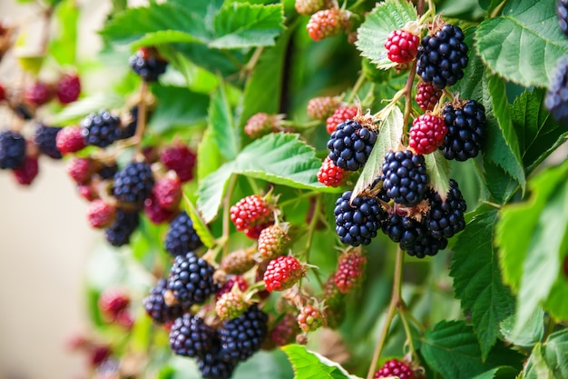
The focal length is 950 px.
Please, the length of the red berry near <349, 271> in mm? Around 19 millimeters.
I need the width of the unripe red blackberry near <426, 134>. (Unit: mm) Around 16 millimeters.
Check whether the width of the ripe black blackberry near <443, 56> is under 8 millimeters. No.
